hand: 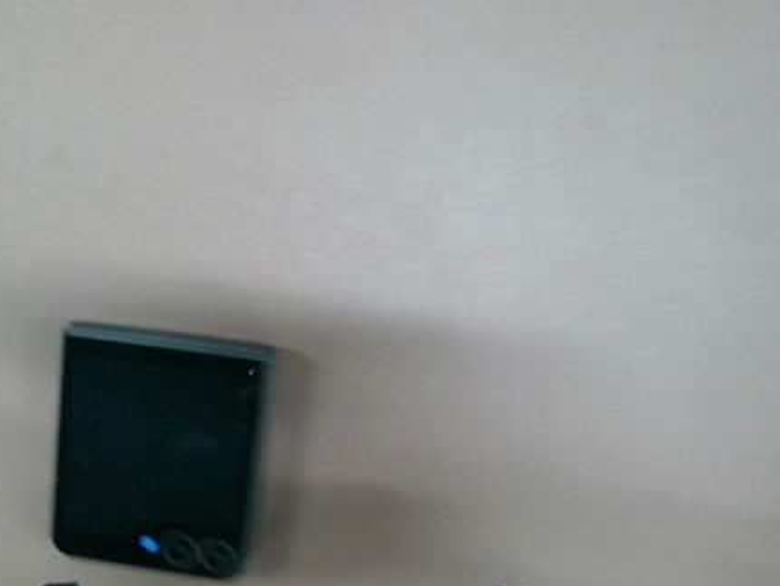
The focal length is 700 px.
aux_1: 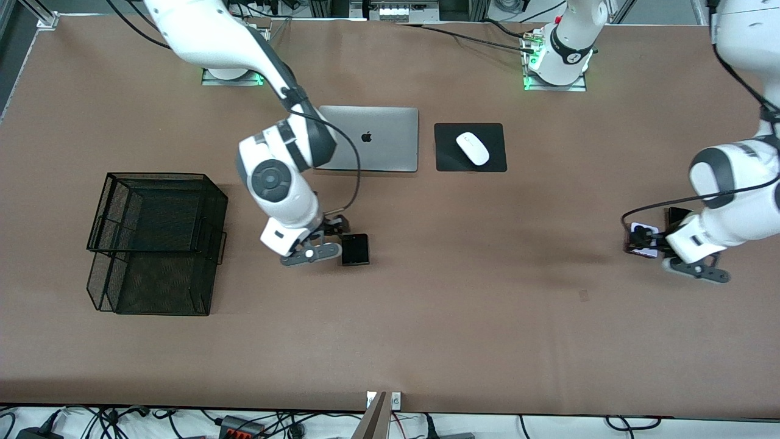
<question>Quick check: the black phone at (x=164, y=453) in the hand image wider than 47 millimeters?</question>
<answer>yes</answer>
